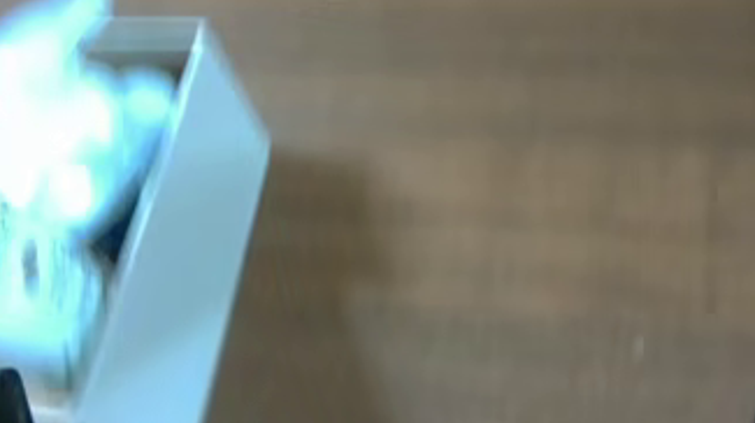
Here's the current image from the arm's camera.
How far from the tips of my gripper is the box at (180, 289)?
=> I'd put it at 10.5 inches.
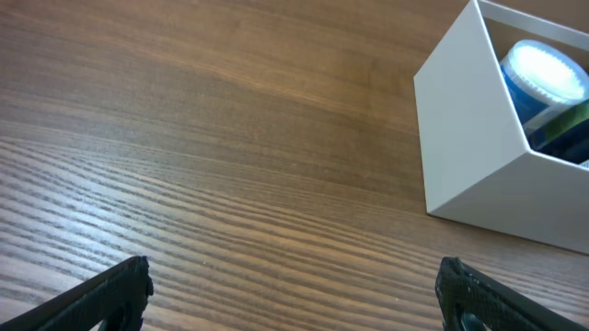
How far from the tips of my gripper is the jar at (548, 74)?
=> I'd put it at 12.5 inches.
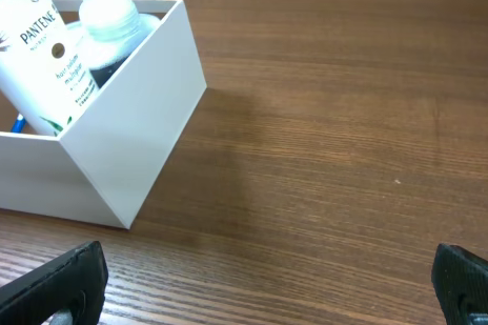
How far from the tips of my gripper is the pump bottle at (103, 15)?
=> I'd put it at 9.4 inches.
